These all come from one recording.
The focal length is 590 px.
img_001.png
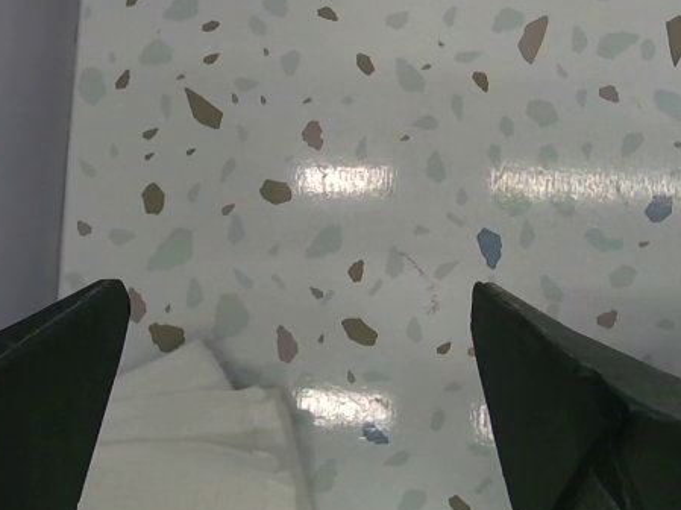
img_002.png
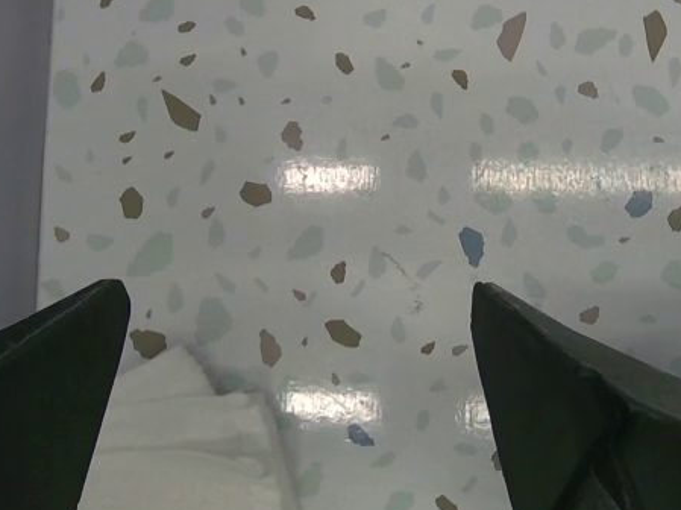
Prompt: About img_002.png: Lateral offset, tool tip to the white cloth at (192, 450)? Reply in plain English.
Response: The TCP must translate sideways to align with the white cloth at (192, 450), by 2.5 inches to the left.

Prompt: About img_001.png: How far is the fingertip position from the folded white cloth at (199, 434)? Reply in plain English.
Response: The gap between the jaw tips and the folded white cloth at (199, 434) is about 7.9 inches.

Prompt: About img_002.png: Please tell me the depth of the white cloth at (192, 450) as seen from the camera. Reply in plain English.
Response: The picture puts the white cloth at (192, 450) at a depth of 12.0 inches.

